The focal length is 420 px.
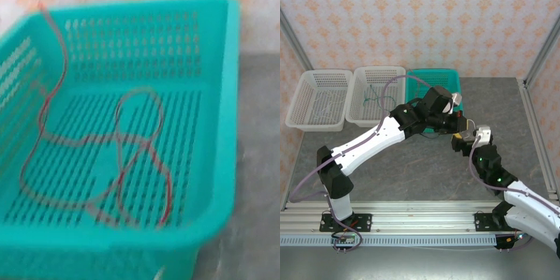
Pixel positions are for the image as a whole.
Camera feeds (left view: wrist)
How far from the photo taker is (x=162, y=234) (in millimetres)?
218

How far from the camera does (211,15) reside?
18.49 inches

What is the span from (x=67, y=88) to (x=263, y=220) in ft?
1.029

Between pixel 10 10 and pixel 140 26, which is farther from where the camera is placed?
pixel 10 10

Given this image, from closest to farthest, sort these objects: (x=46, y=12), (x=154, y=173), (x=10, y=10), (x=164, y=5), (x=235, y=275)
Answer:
(x=235, y=275), (x=154, y=173), (x=164, y=5), (x=46, y=12), (x=10, y=10)

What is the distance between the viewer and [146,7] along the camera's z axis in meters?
0.487

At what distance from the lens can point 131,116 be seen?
487mm

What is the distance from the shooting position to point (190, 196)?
0.371 m

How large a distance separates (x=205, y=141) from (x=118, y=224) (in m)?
0.126

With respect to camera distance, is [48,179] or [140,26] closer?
[48,179]

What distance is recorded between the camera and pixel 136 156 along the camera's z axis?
43.0 centimetres

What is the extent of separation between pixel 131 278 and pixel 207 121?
0.698ft

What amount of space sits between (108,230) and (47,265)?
0.285 ft

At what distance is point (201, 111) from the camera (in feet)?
1.545

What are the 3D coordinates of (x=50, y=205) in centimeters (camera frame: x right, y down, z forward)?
(-8.3, 6.1, 39.6)

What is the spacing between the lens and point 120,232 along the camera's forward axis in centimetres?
22.4

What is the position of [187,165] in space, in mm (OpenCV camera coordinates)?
(46, 25, 410)

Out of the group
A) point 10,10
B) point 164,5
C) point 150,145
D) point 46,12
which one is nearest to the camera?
point 150,145

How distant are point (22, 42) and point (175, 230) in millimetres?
350

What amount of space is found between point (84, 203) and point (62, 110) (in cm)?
16.9

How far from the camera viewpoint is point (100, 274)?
29.1 centimetres

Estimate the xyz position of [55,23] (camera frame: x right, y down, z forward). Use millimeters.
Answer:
(-105, -145, 520)

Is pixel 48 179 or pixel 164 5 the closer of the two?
pixel 48 179
